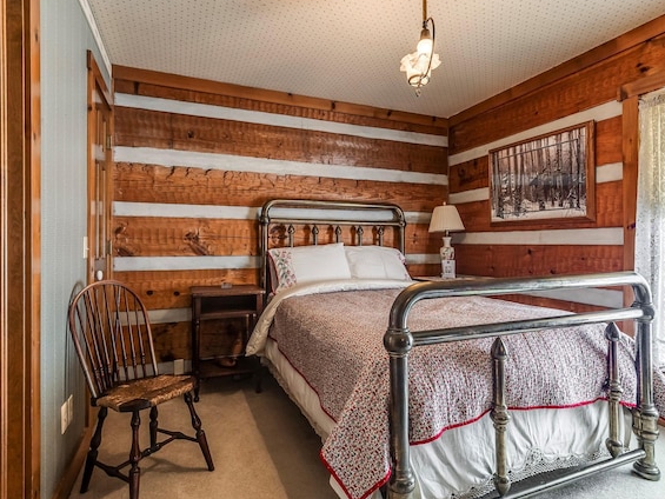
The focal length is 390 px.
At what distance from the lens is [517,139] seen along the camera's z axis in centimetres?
341

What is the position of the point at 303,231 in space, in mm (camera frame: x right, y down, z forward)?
(-271, -168, 3596)

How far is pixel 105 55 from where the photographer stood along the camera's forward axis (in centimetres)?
277

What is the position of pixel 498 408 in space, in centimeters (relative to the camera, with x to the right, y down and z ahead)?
(59, 57, 140)

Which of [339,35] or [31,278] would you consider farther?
[339,35]

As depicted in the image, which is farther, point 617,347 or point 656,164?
point 656,164

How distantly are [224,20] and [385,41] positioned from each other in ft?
3.46

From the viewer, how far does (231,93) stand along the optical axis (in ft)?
11.0

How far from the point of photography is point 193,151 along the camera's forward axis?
3.25 meters

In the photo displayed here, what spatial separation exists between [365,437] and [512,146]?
3030 mm

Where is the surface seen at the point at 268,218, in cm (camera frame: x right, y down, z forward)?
(-55, -27, 339)

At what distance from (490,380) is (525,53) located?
2492 millimetres

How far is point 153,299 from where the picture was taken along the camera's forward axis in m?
3.13

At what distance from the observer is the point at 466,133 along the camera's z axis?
399 centimetres

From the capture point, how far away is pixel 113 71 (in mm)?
3011

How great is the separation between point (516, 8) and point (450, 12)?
0.38 metres

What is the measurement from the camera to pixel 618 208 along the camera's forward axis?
8.63 ft

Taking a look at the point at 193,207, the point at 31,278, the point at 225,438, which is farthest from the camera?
the point at 193,207

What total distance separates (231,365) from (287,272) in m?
0.84

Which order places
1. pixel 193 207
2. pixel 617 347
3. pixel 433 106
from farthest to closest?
pixel 433 106, pixel 193 207, pixel 617 347

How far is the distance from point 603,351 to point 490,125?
2610 millimetres

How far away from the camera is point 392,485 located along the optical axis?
1.24m

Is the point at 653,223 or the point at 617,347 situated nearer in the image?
the point at 617,347
